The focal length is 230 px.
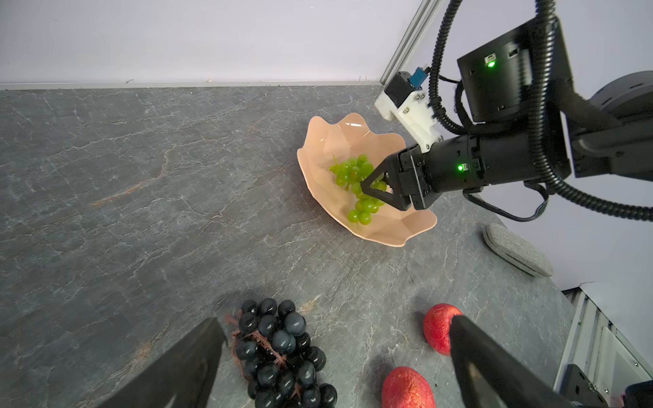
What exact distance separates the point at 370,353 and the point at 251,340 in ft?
0.513

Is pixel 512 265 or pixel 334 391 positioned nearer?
pixel 334 391

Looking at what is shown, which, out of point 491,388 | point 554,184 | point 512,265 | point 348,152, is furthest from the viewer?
point 512,265

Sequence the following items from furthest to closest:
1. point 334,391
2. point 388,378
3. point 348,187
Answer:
1. point 348,187
2. point 388,378
3. point 334,391

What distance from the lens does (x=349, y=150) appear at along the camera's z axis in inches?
17.66

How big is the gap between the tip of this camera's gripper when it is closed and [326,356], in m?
0.216

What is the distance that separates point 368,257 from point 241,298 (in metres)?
0.192

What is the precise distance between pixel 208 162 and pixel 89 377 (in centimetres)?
24.9

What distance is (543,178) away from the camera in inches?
7.68

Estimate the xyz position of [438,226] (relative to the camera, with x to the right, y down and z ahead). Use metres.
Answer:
(0.219, 0.048, 0.464)

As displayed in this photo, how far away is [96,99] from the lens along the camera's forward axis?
33.4 centimetres

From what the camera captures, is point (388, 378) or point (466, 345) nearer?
point (466, 345)

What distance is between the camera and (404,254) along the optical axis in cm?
39.4

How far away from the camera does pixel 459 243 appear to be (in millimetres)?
461

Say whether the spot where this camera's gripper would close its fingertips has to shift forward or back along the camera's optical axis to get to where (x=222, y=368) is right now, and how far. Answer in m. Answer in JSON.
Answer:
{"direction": "forward", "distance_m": 0.138}

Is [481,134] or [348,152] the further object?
[348,152]

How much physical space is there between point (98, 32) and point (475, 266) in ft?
2.328

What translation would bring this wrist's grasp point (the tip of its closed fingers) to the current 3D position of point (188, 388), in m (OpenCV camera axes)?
(-0.049, 0.011, -0.014)

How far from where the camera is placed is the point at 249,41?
0.442m

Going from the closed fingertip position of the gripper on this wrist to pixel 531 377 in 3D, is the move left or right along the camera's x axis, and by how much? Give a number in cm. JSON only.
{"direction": "right", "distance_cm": 5.5}

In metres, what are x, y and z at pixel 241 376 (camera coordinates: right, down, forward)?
(-0.091, 0.169, 0.235)

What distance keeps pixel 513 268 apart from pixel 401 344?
338 millimetres

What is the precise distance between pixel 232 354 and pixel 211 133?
30.4cm

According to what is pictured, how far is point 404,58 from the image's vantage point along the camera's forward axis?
699 millimetres

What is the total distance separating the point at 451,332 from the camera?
0.092 m

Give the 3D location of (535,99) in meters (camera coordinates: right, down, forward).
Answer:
(0.158, -0.073, 0.176)

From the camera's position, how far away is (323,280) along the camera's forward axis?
0.318 meters
